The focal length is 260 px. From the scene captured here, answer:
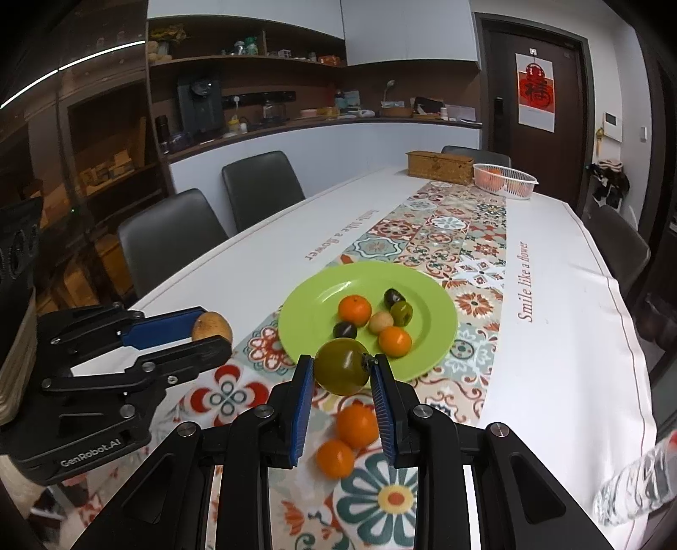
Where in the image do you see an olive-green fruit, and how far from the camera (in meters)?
(341, 372), 0.114 meters

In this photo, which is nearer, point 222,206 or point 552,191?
point 222,206

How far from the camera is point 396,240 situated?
0.51 meters

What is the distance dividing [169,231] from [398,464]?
3.141ft

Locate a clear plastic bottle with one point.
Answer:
(634, 482)

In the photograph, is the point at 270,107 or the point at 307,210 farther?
the point at 270,107

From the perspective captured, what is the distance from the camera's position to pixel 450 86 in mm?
1439

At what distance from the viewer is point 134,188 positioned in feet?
2.88

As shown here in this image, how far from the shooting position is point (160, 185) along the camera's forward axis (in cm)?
86.8

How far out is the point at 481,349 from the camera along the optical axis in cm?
27.5

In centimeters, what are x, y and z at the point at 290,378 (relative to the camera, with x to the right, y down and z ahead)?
(-5.7, 9.5, 27.1)

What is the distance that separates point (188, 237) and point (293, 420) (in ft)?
3.01

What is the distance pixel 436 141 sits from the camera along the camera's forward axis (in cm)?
158.4

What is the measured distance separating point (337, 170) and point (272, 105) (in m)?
0.65

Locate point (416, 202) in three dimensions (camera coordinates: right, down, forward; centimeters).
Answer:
(20.9, -25.0, 68.9)

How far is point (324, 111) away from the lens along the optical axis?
174.9 centimetres

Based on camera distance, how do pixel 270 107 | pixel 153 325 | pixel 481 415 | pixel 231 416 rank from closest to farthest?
pixel 153 325
pixel 481 415
pixel 231 416
pixel 270 107

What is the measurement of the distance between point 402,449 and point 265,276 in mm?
411

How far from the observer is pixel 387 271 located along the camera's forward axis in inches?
15.27
